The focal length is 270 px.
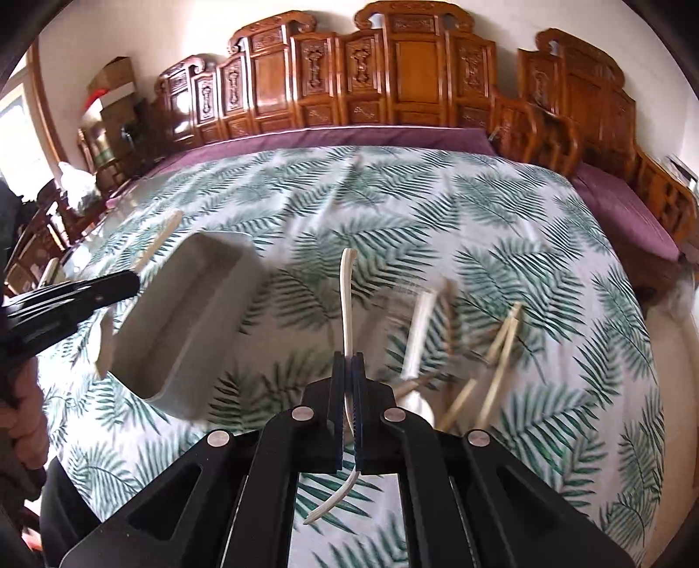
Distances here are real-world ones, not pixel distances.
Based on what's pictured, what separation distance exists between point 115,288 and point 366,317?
0.221 m

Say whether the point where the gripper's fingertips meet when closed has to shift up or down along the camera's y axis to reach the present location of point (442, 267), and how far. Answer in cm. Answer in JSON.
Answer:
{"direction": "up", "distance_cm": 6.8}

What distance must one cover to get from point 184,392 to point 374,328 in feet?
0.608

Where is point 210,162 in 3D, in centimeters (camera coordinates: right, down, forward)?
(-41.2, -39.7, 65.9)

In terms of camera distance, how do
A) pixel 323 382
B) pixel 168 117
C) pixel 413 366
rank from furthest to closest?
pixel 168 117 > pixel 413 366 > pixel 323 382

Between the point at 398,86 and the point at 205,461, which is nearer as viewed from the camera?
the point at 205,461

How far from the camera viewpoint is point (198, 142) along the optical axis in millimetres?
1279

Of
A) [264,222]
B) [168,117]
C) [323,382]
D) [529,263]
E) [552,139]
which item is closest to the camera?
[323,382]

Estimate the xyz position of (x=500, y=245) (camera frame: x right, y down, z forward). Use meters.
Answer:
(0.198, -0.064, 0.305)

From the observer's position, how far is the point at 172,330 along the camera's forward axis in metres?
0.275

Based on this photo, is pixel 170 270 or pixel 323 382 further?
pixel 170 270

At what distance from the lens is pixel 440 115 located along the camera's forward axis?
0.914 meters

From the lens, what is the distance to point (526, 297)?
0.252 meters

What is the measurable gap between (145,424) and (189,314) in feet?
0.476

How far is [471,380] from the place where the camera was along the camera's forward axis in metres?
0.206

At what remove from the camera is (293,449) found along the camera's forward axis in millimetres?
65

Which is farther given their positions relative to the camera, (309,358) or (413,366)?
(309,358)

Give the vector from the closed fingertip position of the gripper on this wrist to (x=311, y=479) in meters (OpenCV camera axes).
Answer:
(-0.029, 0.105, 0.042)

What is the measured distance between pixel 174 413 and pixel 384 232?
316 mm

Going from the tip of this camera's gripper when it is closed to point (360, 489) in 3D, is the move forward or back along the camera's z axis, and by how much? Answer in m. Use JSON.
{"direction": "forward", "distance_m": 0.034}

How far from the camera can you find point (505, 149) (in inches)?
27.33

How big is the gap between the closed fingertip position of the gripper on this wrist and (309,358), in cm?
11.8

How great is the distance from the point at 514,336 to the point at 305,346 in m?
0.203

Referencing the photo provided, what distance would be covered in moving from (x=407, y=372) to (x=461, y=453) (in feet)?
0.479

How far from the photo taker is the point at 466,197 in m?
0.381

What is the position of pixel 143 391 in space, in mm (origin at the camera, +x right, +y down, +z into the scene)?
(-230, 109, 224)

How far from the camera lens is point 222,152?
1.061 metres
